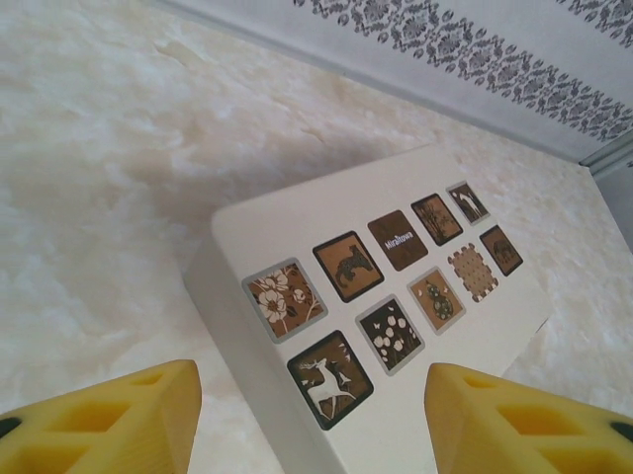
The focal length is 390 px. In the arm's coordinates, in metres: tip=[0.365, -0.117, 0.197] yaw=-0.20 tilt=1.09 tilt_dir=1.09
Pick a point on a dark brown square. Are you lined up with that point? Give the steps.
Dark brown square: at (330, 377)
Where the gripper would land if lowered straight down: (166, 442)
Gap right in the picture ≈ 0.062 m
Gap up in the picture ≈ 0.028 m
Picture right, in the arm's axes = (cos(yaw), sin(yaw)) = (cos(-0.20), sin(-0.20)) = (0.980, -0.199)
Picture up, in the arm's axes = (-sin(yaw), cos(yaw)) = (0.199, 0.980)
Move = gap right × picture right + gap up × picture up = 0.062 × (0.980, -0.199) + 0.028 × (0.199, 0.980) = (0.066, 0.015) m
Goal = tip + move = (0.365, -0.117) + (0.066, 0.015) = (0.431, -0.102) m
Length of the move = √(0.066² + 0.015²) = 0.068 m
Lined up (within 0.02 m)? 0.068 ≥ 0.02, so no
